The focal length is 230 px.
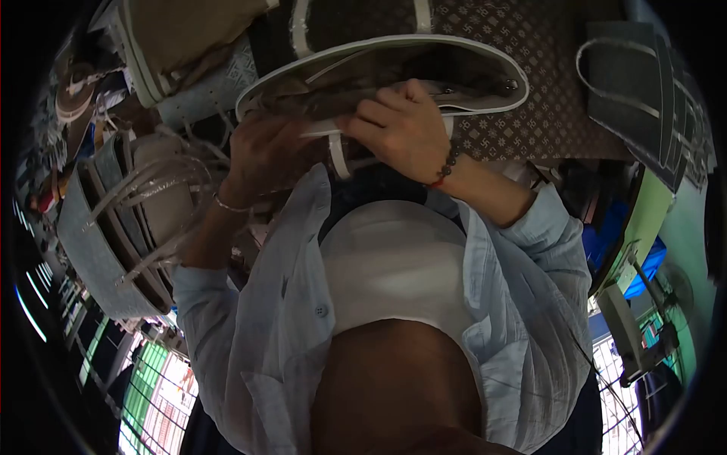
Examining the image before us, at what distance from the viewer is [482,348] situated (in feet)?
0.448

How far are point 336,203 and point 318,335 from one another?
0.289 metres

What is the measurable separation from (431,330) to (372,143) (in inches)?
6.81

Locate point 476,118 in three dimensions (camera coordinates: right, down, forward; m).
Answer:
(0.243, -0.246, 0.449)

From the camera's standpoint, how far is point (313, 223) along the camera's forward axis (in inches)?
11.22

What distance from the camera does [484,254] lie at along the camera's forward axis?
0.181 m

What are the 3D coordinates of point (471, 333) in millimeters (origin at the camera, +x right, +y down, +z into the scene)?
(73, 76, 142)

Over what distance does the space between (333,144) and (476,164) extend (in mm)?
165

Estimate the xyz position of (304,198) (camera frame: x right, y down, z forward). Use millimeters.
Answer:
(-108, -47, 379)

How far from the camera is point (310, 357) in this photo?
0.148 meters

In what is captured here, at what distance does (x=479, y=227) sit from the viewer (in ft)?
0.639

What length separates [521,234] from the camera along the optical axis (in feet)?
0.782

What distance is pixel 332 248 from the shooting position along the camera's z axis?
12.96 inches

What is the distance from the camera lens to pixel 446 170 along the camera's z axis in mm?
226

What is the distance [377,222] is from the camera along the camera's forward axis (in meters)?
0.309
